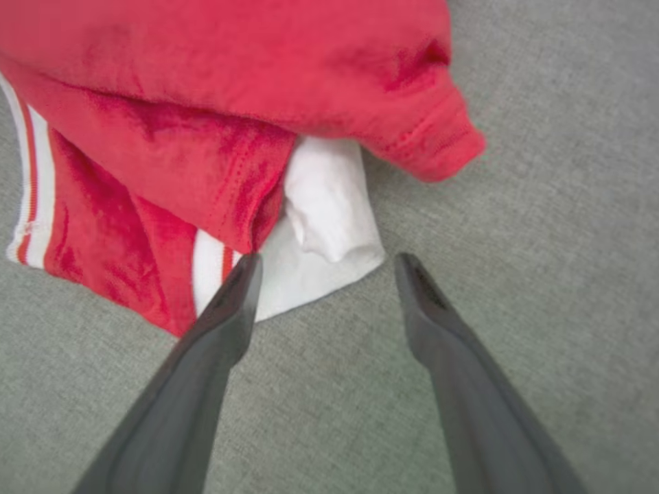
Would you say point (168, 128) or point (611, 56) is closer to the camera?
point (168, 128)

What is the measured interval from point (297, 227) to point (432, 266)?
5.5 cm

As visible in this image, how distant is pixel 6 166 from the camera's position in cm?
13.7

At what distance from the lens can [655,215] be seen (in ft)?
0.42

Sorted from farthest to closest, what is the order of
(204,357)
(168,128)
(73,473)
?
(73,473) → (168,128) → (204,357)

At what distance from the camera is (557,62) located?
5.55 inches

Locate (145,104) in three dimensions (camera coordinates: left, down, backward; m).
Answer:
(0.060, -0.047, -0.107)

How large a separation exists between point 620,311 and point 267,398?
0.13m

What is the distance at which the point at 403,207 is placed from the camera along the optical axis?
129 mm

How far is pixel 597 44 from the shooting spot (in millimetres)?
144

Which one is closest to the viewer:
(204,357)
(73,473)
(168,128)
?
(204,357)

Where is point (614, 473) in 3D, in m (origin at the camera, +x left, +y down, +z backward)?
(-0.101, 0.080, -0.115)

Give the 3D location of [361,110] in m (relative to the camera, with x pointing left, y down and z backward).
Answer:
(-0.008, -0.034, -0.082)

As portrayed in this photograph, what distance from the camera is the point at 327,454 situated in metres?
0.12

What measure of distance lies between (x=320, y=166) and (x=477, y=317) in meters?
0.08

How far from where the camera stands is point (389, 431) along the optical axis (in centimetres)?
11.8

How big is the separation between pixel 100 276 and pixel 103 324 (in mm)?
23

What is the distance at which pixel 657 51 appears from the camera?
0.14m

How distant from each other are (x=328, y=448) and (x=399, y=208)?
9.1 cm

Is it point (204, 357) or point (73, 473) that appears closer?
point (204, 357)

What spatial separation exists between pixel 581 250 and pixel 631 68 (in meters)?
0.09

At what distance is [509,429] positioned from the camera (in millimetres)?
60

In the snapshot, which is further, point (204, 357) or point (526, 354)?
point (526, 354)
